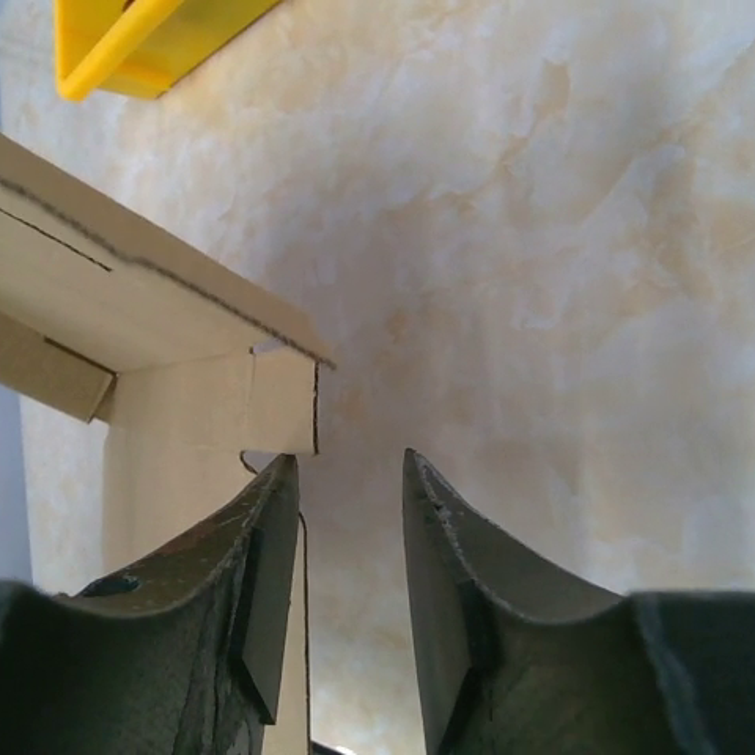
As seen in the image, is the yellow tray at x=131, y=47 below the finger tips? no
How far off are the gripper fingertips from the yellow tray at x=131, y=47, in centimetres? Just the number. 31.5
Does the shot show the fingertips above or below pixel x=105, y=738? above
